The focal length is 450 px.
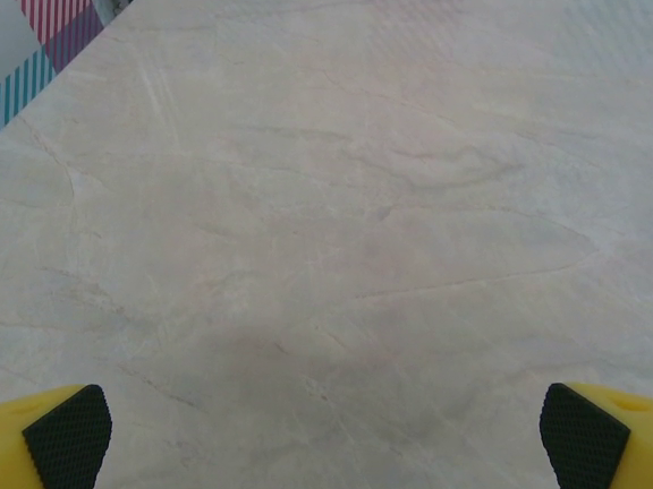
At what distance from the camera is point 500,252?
211 millimetres

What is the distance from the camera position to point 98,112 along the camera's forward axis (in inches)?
11.42

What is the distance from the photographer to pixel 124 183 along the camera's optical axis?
24.8 cm

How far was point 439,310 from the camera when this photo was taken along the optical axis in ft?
0.64

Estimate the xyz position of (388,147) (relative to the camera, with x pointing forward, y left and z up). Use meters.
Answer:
(0.258, -0.036, 0.056)

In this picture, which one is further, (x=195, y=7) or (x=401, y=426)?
(x=195, y=7)

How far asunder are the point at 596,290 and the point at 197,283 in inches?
7.06

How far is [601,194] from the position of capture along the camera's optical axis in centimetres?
23.1

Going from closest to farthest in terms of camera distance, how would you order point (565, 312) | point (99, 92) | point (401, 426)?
point (401, 426) → point (565, 312) → point (99, 92)

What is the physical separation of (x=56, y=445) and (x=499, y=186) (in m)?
0.22

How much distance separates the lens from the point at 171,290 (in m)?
0.20

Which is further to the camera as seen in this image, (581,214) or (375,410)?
(581,214)

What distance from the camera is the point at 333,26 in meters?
0.35

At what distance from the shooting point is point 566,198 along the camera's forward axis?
0.753 ft

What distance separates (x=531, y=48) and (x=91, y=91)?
0.31 m

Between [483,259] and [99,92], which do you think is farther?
[99,92]

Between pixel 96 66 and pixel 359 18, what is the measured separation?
8.12 inches

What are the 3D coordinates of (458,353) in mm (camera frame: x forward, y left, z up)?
(181, -54, -44)

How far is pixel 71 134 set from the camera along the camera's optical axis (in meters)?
0.28

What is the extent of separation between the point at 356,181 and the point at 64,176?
169 millimetres

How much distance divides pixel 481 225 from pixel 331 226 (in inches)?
2.91

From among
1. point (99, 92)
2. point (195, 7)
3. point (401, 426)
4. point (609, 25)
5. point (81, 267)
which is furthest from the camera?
point (195, 7)

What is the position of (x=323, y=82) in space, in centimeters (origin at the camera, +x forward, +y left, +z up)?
(30.2, 0.2, 11.1)
